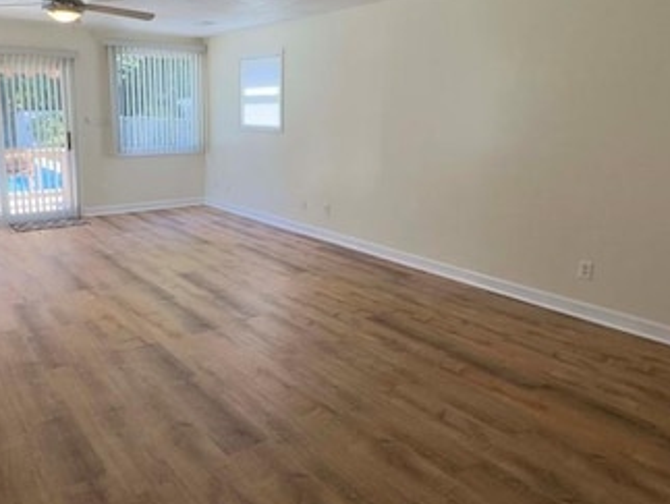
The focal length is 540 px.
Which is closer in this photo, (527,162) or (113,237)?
(527,162)

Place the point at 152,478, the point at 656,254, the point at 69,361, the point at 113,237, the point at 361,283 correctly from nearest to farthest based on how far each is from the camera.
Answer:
the point at 152,478
the point at 69,361
the point at 656,254
the point at 361,283
the point at 113,237

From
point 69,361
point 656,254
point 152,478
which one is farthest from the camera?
point 656,254

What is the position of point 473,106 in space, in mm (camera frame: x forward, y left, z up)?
(4363, -1066, 1173)

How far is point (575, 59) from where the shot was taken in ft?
12.4

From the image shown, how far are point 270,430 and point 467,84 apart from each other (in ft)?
10.4

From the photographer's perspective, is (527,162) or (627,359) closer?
(627,359)

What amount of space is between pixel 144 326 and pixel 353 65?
3289mm

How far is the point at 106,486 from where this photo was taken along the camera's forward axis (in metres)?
2.02

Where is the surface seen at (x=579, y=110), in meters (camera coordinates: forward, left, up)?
(3.80, -1.62, 0.97)

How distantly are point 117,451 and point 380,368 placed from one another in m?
1.47

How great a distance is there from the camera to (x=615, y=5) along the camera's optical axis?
3530 millimetres

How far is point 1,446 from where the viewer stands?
219 cm

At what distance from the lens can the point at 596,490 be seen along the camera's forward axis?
2.25 meters

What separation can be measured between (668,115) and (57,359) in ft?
12.8

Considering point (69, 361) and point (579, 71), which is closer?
point (69, 361)

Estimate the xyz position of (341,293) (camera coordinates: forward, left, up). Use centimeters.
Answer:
(429, -1, -31)

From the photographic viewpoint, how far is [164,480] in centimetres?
208

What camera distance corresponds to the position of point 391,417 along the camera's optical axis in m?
2.62

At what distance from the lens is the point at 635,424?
272 centimetres

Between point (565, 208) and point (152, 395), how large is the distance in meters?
3.04

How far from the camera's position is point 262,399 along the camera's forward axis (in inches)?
106

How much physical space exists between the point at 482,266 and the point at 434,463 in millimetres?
2481
